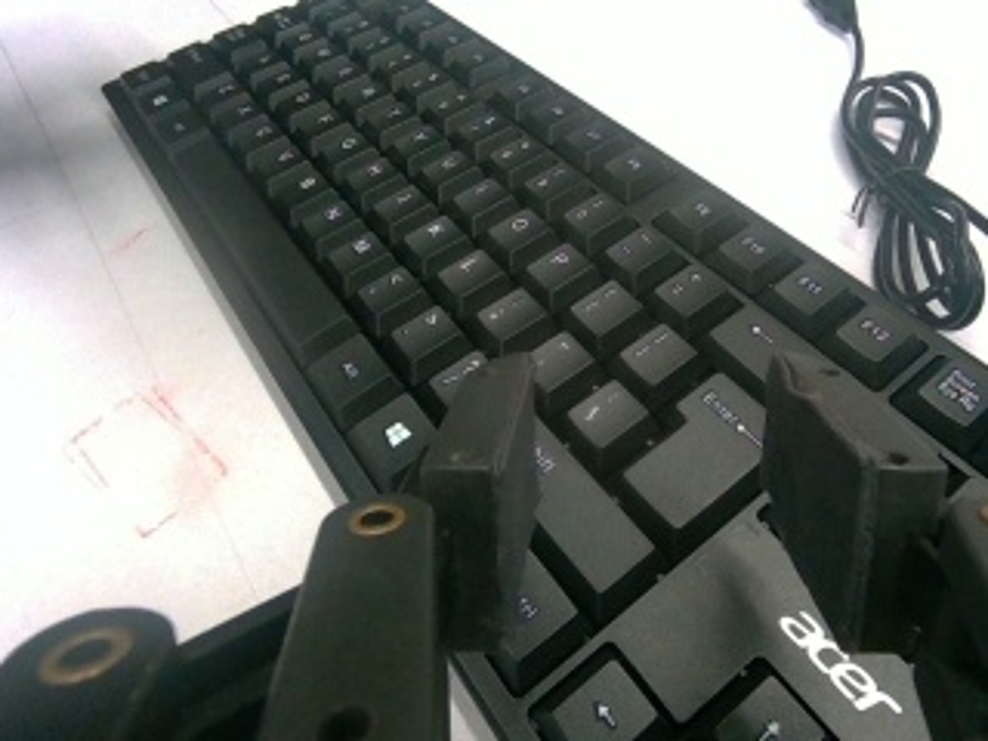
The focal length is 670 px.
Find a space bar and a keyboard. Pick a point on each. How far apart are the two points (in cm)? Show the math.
Space bar: at (307, 316), depth: about 17.3 cm
Keyboard: at (439, 223), depth: about 18.7 cm
Offset across the image: about 4.1 cm
Depth offset = 18.7 - 17.3 = 1.4 cm
Total distance = sqrt(offset across the image^2 + depth offset^2) = sqrt(4.1^2 + 1.4^2) = 4.3 cm
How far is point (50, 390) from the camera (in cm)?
18.7
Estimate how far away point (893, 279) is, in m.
0.188
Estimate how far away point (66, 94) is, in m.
0.286
